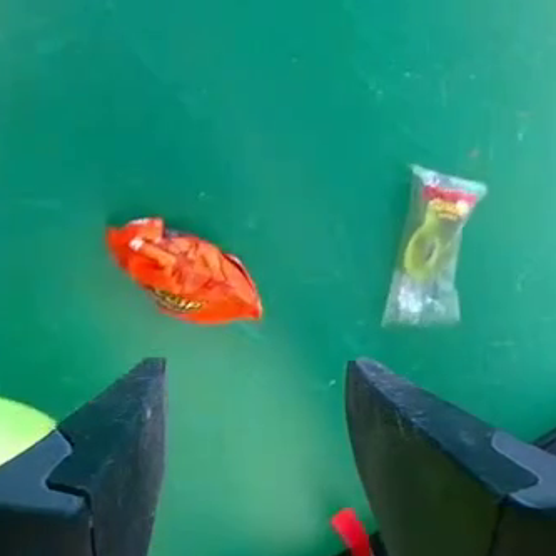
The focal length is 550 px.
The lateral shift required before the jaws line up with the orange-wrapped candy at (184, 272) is 1.0 in left.
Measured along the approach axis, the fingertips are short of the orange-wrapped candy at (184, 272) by 4.6 in.
